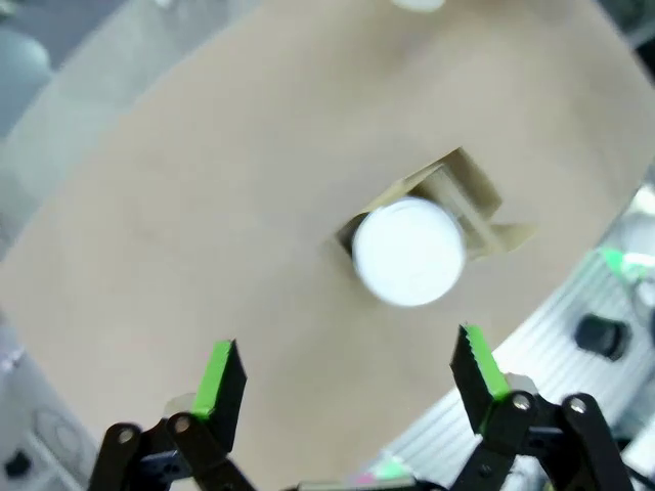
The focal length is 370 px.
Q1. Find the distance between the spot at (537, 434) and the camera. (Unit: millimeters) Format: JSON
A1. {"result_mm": 83}

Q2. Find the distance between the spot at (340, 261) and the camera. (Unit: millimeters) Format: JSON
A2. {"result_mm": 474}

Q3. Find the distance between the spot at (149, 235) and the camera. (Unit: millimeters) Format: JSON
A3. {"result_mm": 468}

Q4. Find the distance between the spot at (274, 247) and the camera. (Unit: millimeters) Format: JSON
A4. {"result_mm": 472}

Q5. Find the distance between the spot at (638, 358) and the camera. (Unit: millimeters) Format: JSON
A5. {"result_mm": 628}

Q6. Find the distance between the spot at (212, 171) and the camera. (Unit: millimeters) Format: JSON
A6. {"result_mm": 470}

